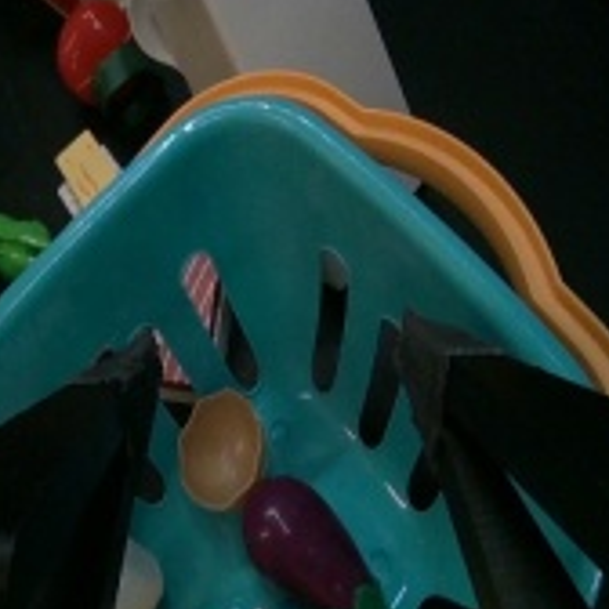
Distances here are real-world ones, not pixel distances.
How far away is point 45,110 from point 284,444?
9.58 inches

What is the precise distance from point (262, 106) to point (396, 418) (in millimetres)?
122

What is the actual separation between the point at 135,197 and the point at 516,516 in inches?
5.72

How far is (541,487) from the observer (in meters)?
0.092

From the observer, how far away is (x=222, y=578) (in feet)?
0.898

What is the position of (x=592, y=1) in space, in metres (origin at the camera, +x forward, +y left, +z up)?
(0.355, -0.173, 0.137)

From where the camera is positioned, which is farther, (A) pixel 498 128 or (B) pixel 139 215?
(A) pixel 498 128

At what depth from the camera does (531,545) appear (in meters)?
0.115

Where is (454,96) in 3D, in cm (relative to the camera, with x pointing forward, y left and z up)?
(34.5, -8.9, 9.3)

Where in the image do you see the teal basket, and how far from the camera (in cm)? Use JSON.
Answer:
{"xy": [400, 219], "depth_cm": 19.0}

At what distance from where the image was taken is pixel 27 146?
0.367 m

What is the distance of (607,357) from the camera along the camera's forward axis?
0.564ft

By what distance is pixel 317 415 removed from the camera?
11.53 inches

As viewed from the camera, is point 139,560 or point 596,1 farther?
point 596,1

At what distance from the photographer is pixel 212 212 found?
225 mm

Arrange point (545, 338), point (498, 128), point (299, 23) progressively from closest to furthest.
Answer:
point (545, 338), point (299, 23), point (498, 128)

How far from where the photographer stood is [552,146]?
0.324 m

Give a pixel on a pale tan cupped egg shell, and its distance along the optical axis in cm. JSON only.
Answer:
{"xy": [222, 447], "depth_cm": 27.2}

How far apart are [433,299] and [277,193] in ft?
0.218
